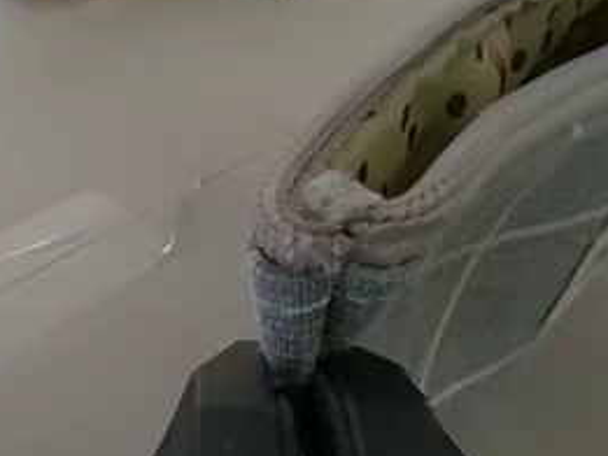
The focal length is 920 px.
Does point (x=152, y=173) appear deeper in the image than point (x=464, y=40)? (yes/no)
Yes.
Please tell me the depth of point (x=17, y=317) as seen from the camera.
26.8 cm.
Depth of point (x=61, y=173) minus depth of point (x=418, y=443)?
26.8 cm.
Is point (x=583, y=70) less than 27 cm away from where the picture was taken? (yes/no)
Yes.
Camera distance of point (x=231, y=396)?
8.0 cm.
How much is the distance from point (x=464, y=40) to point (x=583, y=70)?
1.5 cm.
